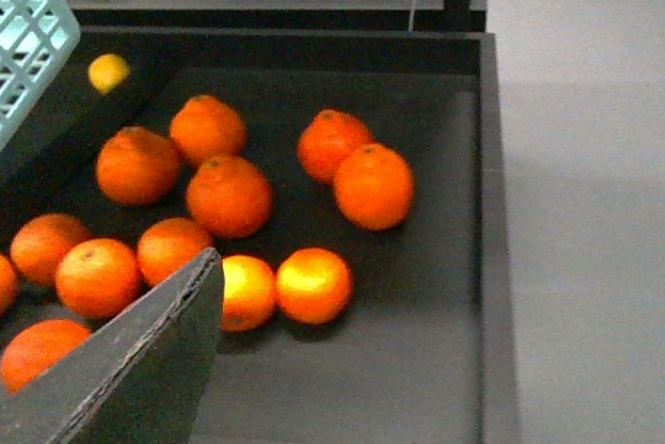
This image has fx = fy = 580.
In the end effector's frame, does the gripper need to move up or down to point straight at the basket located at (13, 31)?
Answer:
down
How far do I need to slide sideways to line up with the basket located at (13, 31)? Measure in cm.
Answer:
left 29.4
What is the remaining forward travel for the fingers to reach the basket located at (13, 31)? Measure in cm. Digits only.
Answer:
31.7
